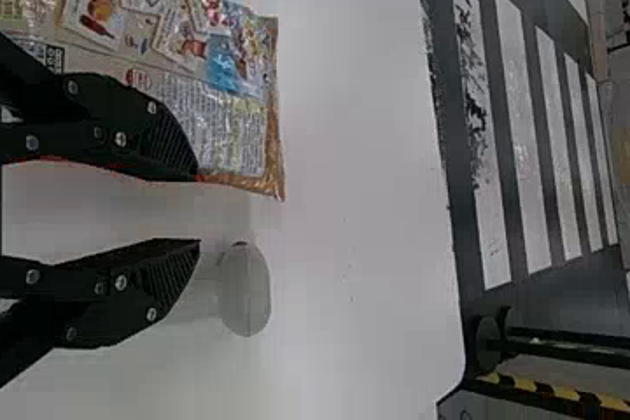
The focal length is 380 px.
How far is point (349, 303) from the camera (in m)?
0.420
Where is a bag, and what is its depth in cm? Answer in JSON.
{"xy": [231, 132], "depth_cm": 28.9}
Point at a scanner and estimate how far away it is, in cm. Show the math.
Pixel: (245, 289)
Edges: (244, 242), (244, 336)
Size in the image = 336 - 242 = 94 px
Real size ≈ 6.5 cm
Depth = focal length * real size / size in the image = 380 * 6.5 / 94 = 26.3 cm
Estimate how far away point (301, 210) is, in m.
0.390
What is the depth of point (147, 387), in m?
0.270
